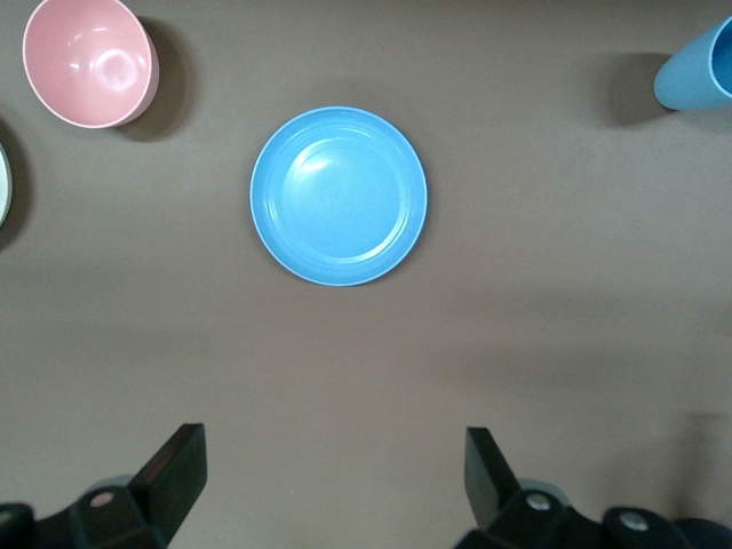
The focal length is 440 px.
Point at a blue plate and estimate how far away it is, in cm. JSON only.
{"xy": [339, 193], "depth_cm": 51.4}
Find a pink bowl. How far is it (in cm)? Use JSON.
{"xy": [89, 60], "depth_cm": 49.2}
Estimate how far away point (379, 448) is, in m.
0.577
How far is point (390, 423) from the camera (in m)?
0.570
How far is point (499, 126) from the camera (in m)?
0.498
